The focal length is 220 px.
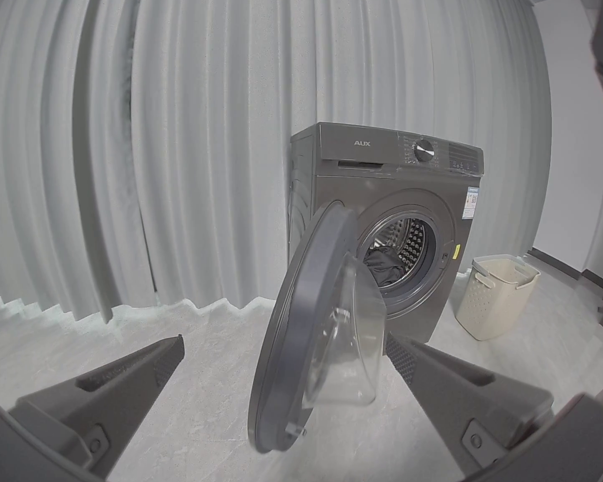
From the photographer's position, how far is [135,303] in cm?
94.7

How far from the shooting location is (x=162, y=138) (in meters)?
0.771

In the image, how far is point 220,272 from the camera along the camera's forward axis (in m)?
1.081

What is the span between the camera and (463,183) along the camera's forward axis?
584mm

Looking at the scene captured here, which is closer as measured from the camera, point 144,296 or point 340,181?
point 340,181

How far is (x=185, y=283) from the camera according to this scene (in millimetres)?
1064

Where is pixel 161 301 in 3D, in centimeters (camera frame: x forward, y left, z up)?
(102.4, 76.1, -34.4)

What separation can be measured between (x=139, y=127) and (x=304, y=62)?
772mm

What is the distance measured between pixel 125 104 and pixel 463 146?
4.218ft

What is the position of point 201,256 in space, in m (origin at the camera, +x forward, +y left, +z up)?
(1.013, 0.498, -0.084)

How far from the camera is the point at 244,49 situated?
70.7 centimetres

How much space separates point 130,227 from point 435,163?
3.993 ft

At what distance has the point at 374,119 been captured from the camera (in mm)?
922

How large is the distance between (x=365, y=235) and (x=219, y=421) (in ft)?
2.423

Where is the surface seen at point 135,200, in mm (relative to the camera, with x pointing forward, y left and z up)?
(806, 753, 179)

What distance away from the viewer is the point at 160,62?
63.7cm

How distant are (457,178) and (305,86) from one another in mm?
705

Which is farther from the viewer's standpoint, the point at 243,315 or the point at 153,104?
the point at 243,315

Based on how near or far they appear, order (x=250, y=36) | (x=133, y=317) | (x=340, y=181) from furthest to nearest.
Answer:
(x=133, y=317), (x=250, y=36), (x=340, y=181)

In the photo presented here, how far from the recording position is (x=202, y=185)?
0.909 metres

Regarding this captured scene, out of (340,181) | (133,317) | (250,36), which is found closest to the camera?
(340,181)

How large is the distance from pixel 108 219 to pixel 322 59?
1.224 m

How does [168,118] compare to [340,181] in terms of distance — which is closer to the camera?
[340,181]
